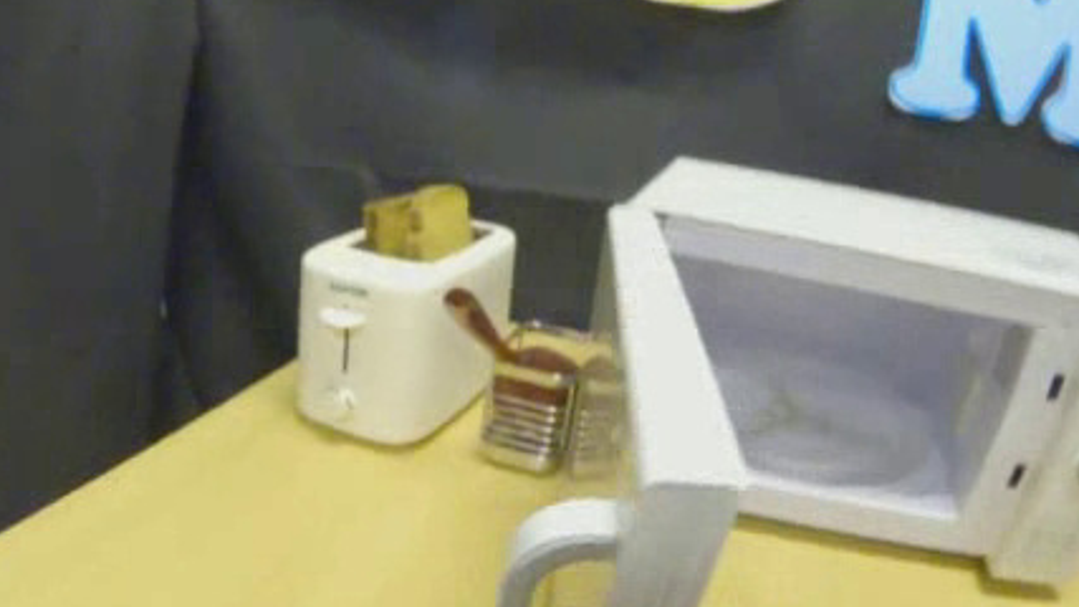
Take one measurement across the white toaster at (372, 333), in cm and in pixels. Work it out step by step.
Real size ≈ 14.8 cm
Edges: (299, 333), (471, 333)
Size in pixels = 471 − 299 = 172 px
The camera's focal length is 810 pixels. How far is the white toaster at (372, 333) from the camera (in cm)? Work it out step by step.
Distance = focal length × real size ÷ size in pixels = 810 × 14.8 ÷ 172 = 69.7 cm
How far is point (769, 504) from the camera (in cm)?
59.6
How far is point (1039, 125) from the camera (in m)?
0.82
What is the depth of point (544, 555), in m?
0.26
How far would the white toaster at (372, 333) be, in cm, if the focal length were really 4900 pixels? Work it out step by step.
Distance = focal length × real size ÷ size in pixels = 4900 × 14.8 ÷ 172 = 421.6 cm
